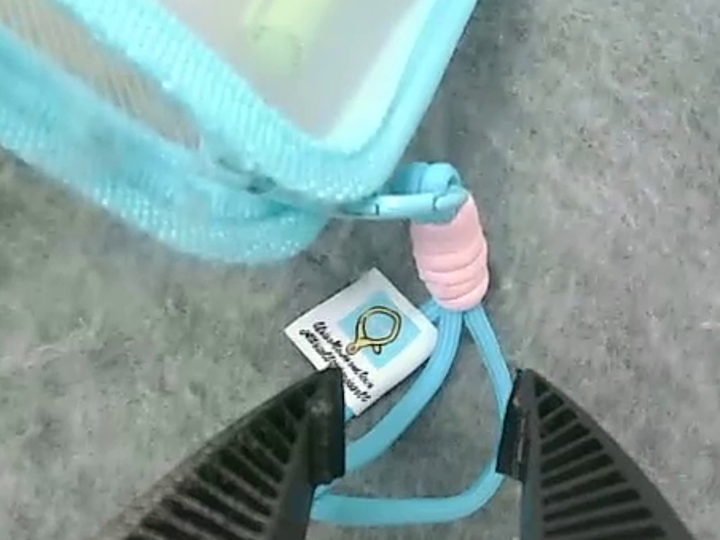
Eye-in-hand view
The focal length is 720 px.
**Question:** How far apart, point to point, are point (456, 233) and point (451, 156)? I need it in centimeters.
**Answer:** 5.7

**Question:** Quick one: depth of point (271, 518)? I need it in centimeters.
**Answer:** 9.5

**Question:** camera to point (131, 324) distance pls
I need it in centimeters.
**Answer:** 17.3

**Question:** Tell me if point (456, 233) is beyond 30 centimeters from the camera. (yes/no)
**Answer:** No

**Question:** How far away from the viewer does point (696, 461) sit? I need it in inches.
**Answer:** 7.6

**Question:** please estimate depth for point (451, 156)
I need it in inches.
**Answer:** 8.2

